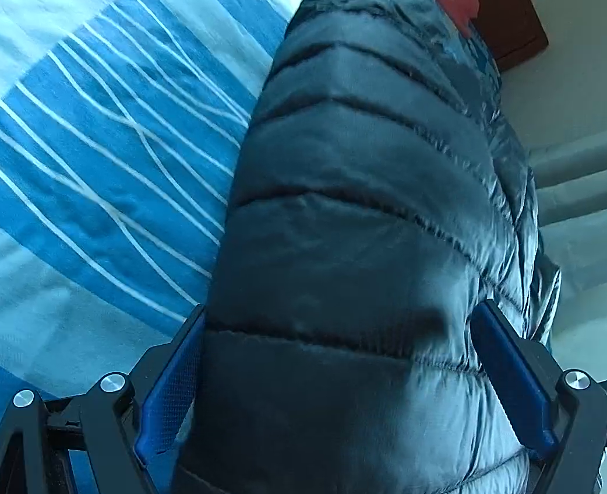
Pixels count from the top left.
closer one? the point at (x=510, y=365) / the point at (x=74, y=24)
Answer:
point at (x=510, y=365)
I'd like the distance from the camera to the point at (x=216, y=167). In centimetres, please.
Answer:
17
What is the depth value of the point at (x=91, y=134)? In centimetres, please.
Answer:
12
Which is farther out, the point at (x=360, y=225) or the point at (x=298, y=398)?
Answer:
point at (x=360, y=225)
